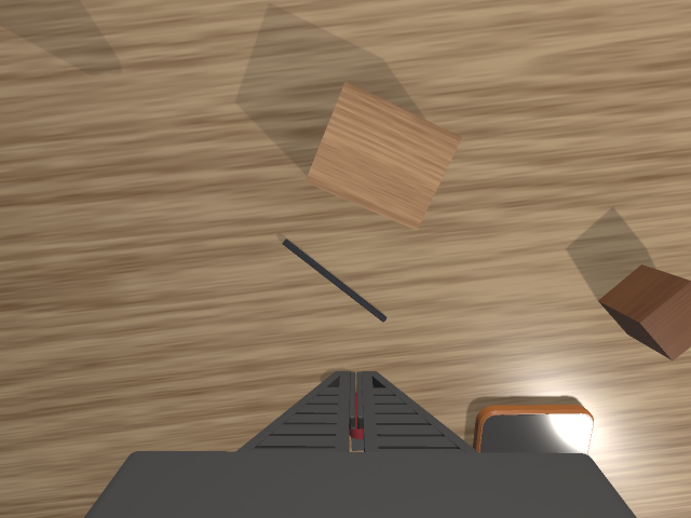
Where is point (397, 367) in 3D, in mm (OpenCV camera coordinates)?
(32, 66, 229)

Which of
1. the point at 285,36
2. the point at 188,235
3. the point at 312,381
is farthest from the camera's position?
the point at 312,381

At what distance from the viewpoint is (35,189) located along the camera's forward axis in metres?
0.197

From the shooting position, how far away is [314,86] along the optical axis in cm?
18.9

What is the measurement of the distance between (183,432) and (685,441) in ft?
1.079

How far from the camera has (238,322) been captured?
0.219m

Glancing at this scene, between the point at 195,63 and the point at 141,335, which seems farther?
the point at 141,335

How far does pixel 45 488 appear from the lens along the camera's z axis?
24.4 centimetres

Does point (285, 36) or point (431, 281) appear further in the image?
point (431, 281)

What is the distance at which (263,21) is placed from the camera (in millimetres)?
181

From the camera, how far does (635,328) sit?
20.6 cm

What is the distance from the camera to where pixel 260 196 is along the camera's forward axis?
0.661 ft

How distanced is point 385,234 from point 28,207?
192mm

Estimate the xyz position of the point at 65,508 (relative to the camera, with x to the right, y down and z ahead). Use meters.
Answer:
(-0.185, 0.165, 0.248)

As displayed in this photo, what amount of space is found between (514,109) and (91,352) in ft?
0.897

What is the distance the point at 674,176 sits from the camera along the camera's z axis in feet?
0.673

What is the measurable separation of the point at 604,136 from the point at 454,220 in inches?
3.51
